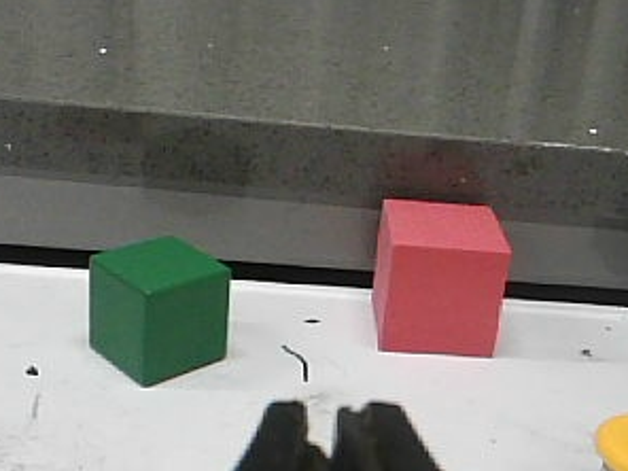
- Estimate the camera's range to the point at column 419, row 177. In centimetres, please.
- I'd say 56.3 centimetres.
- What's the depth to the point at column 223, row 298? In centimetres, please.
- Maybe 48.8 centimetres.
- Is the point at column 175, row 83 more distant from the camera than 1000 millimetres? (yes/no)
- No.
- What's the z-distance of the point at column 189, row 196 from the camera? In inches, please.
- Its depth is about 22.5 inches.
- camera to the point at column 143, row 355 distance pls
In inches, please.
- It's roughly 18.5 inches from the lens.
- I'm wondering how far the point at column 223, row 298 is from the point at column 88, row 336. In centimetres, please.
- Around 7.6 centimetres, point to point.
